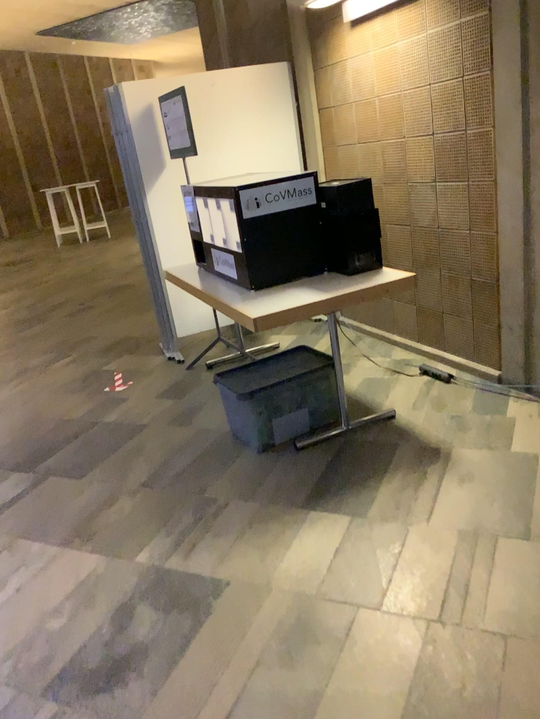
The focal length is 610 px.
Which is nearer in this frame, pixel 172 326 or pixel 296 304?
pixel 296 304

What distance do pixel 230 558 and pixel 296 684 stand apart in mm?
629

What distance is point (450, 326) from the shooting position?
3.63 metres

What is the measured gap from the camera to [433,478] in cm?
254

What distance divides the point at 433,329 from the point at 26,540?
2560 millimetres

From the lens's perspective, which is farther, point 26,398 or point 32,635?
point 26,398

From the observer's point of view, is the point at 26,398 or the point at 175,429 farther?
the point at 26,398

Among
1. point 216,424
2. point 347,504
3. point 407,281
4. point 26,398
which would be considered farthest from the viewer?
point 26,398

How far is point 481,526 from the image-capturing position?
2190mm

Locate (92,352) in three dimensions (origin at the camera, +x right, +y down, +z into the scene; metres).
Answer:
(-1.46, -0.06, 4.99)

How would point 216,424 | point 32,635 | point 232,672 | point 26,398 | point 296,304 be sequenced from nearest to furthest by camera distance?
point 232,672, point 32,635, point 296,304, point 216,424, point 26,398

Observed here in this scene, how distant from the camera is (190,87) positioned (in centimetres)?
417

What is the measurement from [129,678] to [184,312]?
3.14 m

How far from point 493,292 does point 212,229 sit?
1556 millimetres

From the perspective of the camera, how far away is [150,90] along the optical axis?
163 inches

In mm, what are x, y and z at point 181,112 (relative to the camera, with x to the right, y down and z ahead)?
(-569, -1588, 3874)

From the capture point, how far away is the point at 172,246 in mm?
4237

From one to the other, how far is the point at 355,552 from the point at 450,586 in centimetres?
36

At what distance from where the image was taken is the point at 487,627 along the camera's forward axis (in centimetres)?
178

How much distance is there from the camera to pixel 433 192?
11.1 feet

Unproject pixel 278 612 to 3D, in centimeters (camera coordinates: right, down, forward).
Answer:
(3, 82, 196)

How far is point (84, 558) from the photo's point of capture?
2394mm

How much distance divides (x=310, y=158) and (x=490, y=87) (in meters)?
1.83
